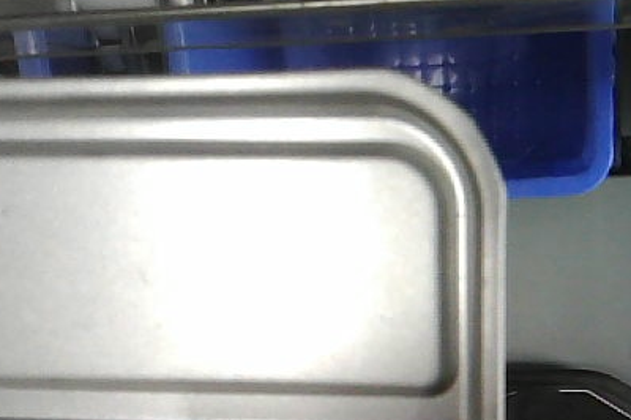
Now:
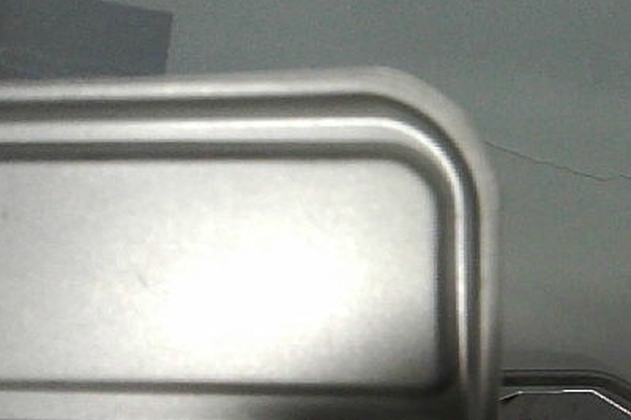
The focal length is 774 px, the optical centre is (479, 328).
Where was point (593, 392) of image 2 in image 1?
[589, 392]
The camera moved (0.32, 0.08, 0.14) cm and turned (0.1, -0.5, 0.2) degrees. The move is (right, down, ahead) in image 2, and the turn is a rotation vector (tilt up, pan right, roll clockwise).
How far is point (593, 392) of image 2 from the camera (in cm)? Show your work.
Same point in image 1: (589, 392)
Lens distortion: small
Corrected for the turn = (589, 392) rotated by (-0.1, 0.5, -0.2) degrees = (596, 393)
Shift in x = 596 - 593 = 3 px, too small to triangulate
Depth by eye ≈ 87.6 cm
